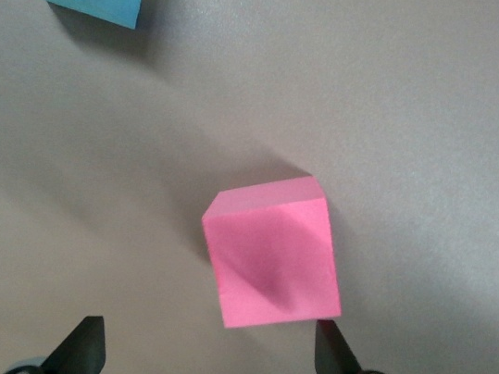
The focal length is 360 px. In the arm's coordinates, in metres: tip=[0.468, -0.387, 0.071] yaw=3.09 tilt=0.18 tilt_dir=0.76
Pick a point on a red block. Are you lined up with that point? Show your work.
Red block: at (272, 251)
Where the gripper would land: (217, 315)
Offset right in the image: about 0.028 m
Offset up in the image: about 0.037 m
Image right, in the arm's axes = (cos(yaw), sin(yaw)) = (cos(3.09), sin(3.09)) = (-0.999, 0.052)
Image up, in the arm's axes = (-sin(yaw), cos(yaw)) = (-0.052, -0.999)
Move = offset right * image right + offset up * image up = 0.028 * (-0.999, 0.052) + 0.037 * (-0.052, -0.999) = (-0.030, -0.036) m
New position = tip + move = (0.468, -0.387) + (-0.030, -0.036) = (0.438, -0.423) m
Distance to move = sqrt((-0.030)^2 + (-0.036)^2) = 0.047 m
Lined up (within 0.02 m)? 0.047 >= 0.02, so no
